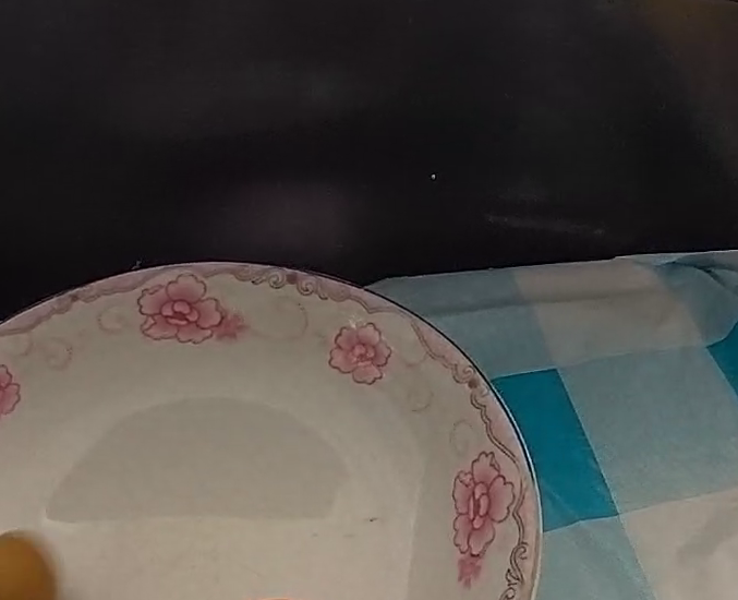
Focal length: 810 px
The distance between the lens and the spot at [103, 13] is 215 millimeters.
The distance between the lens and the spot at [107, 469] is 214 millimeters.
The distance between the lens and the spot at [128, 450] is 218 millimeters.
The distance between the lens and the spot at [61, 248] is 264 millimeters.
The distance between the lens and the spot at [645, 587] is 191 millimeters.
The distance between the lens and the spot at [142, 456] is 217 millimeters.
